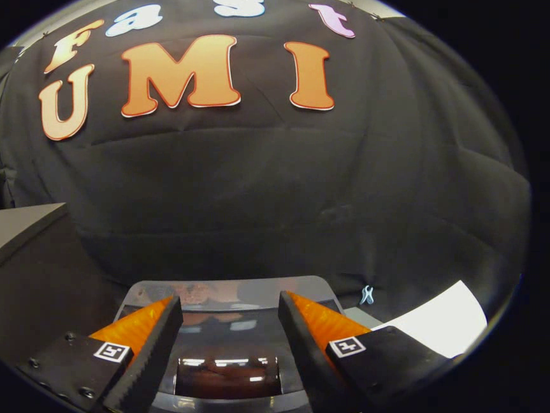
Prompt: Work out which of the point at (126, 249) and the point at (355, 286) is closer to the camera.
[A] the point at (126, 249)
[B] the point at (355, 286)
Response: A

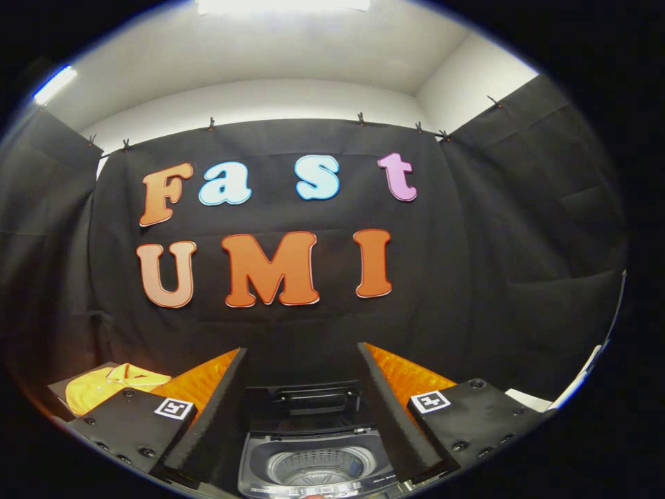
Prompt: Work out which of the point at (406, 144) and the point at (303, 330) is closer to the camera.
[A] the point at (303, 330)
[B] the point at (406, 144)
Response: A

